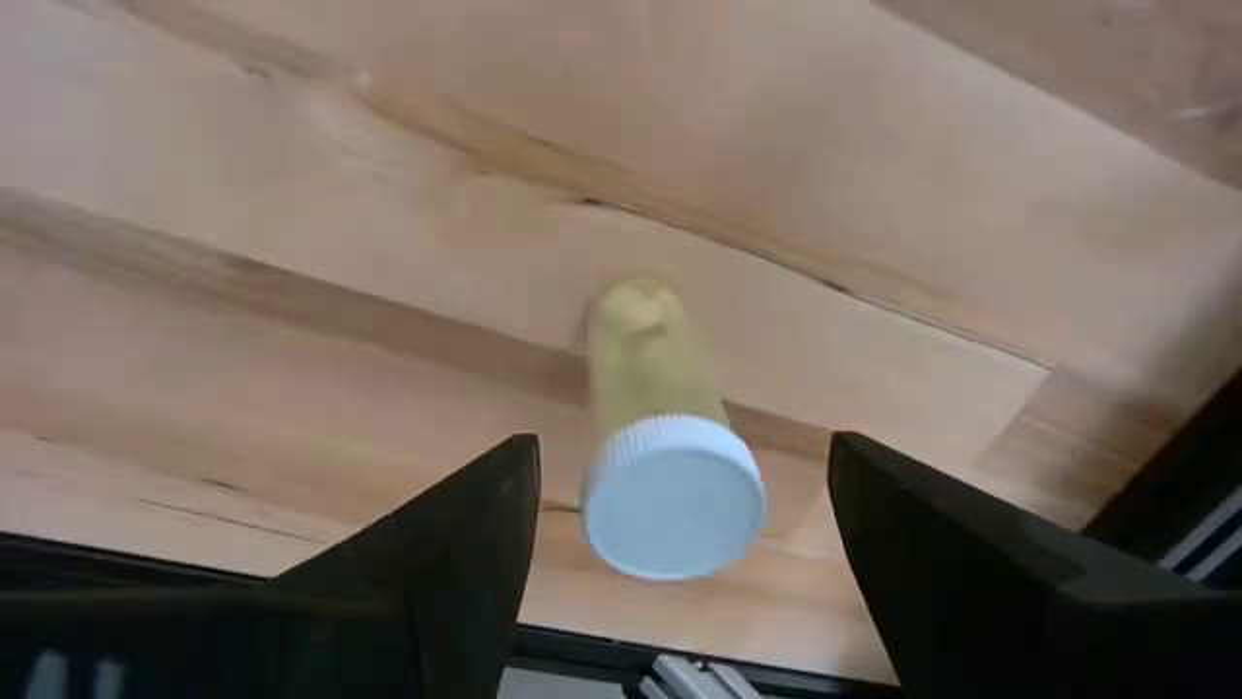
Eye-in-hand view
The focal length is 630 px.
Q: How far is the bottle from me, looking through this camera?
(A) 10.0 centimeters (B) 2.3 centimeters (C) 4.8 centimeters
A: A
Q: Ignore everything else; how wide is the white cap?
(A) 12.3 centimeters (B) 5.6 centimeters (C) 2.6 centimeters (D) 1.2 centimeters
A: C
